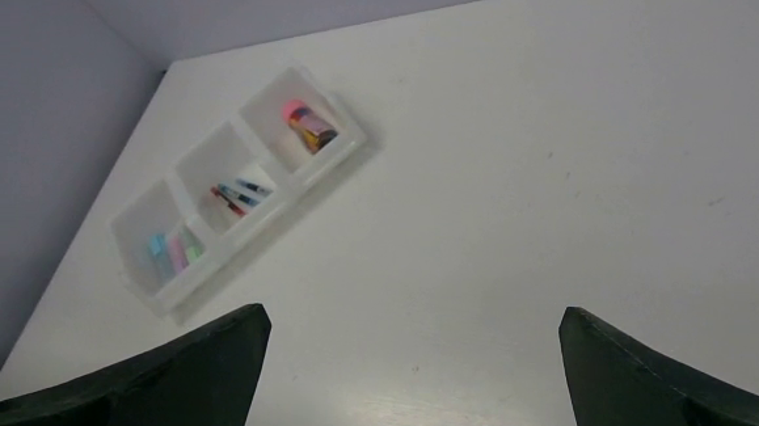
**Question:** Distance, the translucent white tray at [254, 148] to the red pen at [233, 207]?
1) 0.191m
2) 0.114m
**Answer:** 2) 0.114m

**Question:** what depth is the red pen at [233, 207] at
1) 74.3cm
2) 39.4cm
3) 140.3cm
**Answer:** 1) 74.3cm

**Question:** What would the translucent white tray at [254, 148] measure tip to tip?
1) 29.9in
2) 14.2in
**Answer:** 2) 14.2in

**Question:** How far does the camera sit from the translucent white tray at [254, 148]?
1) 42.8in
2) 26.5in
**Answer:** 2) 26.5in

